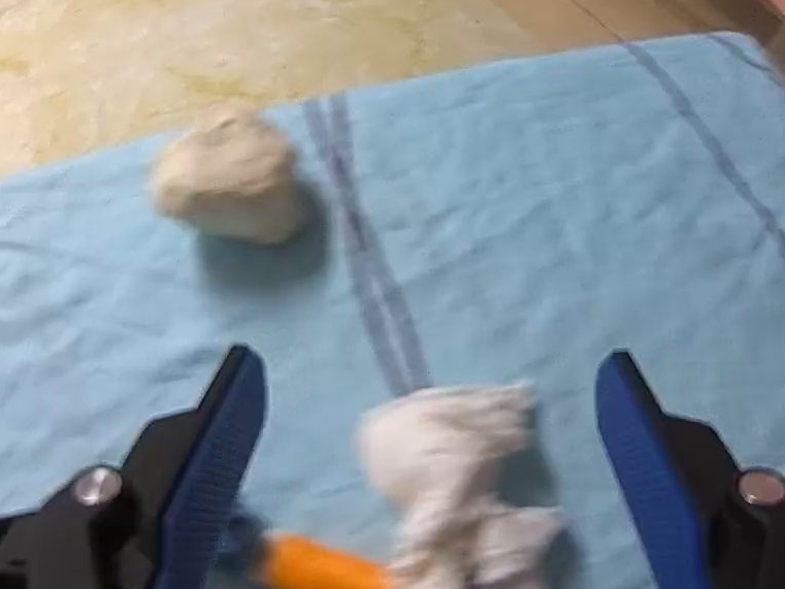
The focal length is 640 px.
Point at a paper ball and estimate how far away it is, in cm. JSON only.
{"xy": [230, 188], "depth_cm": 21.6}
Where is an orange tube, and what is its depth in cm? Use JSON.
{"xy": [338, 578], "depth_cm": 15.8}
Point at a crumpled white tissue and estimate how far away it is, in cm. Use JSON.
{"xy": [467, 490], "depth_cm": 16.7}
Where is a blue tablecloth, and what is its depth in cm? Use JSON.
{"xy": [627, 201], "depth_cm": 25.9}
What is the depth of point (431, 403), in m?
0.186
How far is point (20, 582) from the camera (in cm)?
6.0
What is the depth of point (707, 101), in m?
0.294
